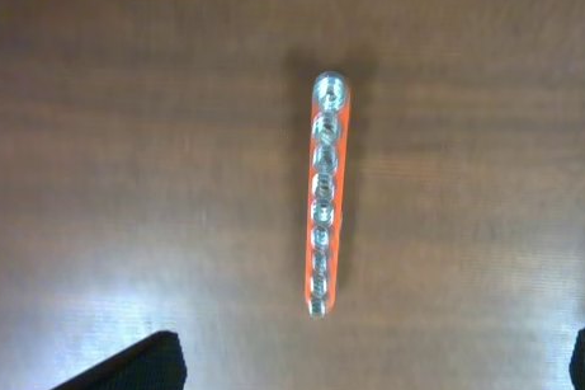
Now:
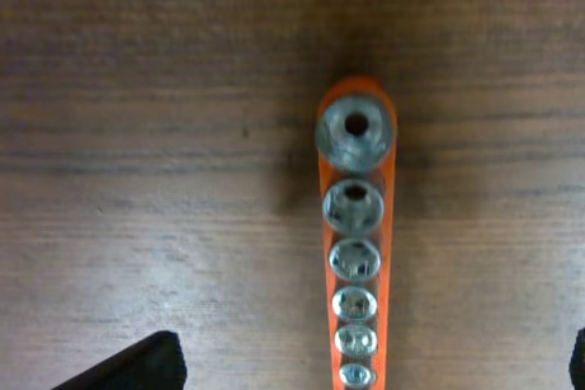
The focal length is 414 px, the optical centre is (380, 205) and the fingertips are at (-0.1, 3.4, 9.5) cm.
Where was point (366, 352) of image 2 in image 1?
[327, 223]
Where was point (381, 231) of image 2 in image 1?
[340, 147]
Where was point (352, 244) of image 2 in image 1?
[324, 151]
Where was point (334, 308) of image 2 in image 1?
[312, 189]
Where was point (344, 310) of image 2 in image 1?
[318, 190]
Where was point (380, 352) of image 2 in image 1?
[335, 229]
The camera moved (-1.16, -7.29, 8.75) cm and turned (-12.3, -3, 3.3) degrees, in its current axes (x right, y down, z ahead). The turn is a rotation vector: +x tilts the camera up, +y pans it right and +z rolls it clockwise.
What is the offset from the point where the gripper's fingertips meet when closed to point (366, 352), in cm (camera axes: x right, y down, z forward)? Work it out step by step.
Same point in image 1: (327, 223)
Lens distortion: small
Corrected for the turn = (327, 223) rotated by (12.3, 3, -3.3) degrees = (347, 136)
Disparity in y = 136 - 352 = -216 px
Pixels from centre = 136 - 205 = -69 px
Depth = (focal length × move down - pixels from centre × move ahead) / disparity = (414 × (-7.29) - (-69) × 8.75) / (-216) = (-3018.06 - (-603.75)) / (-216) = -2414.31 / (-216) = 11.2 cm
Right of the camera = (x - centre x) × depth / focal length = (366 - 380) × 11.2 / 414 = -0.4 cm
Down from the camera = (y - centre y) × depth / focal length = (352 - 205) × 11.2 / 414 = 4.0 cm
From the fingertips = (right, down, depth) - fingertips = (-0.4, 4.0, 11.2) - (-0.1, 3.4, 9.5) = (-0.3, 0.6, 1.7) cm
Between the fingers? maybe
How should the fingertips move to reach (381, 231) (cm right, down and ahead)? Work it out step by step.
Same point in image 1: (340, 147)
Lens distortion: small
Corrected for the turn = (340, 147) rotated by (12.3, 3, -3.3) degrees = (354, 54)
Disparity in y = 54 - 231 = -177 px
Pixels from centre = 54 - 205 = -151 px
Depth = (focal length × move down - pixels from centre × move ahead) / disparity = (414 × (-7.29) - (-151) × 8.75) / (-177) = (-3018.06 - (-1321.25)) / (-177) = -1696.81 / (-177) = 9.6 cm
Right of the camera = (x - centre x) × depth / focal length = (381 - 380) × 9.6 / 414 = 0.0 cm
Down from the camera = (y - centre y) × depth / focal length = (231 - 205) × 9.6 / 414 = 0.6 cm
From the fingertips = (right, down, depth) - fingertips = (0.0, 0.6, 9.6) - (-0.1, 3.4, 9.5) = (0.1, -2.8, 0.1) cm
Between the fingers? no
